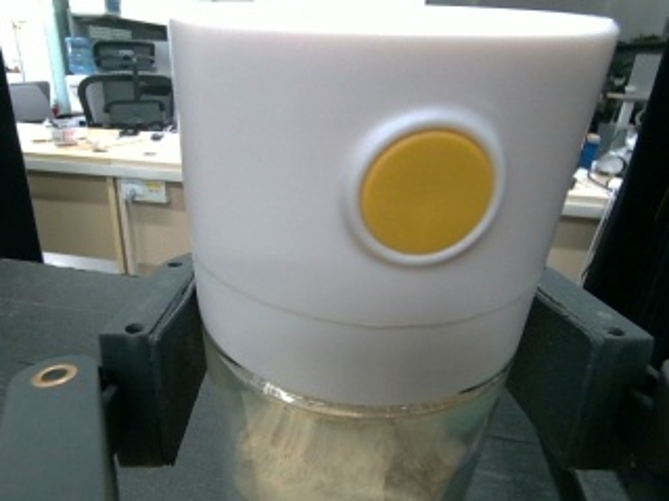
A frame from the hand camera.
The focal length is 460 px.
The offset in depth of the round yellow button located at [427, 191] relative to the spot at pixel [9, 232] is -1.1 m.
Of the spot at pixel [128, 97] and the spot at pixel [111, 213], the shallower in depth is the spot at pixel [111, 213].
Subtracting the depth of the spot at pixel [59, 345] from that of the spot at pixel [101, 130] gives 1.6 m.
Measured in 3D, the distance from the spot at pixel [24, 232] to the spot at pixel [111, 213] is 0.4 m.
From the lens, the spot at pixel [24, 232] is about 1.1 m away.
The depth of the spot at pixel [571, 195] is 1.4 m.
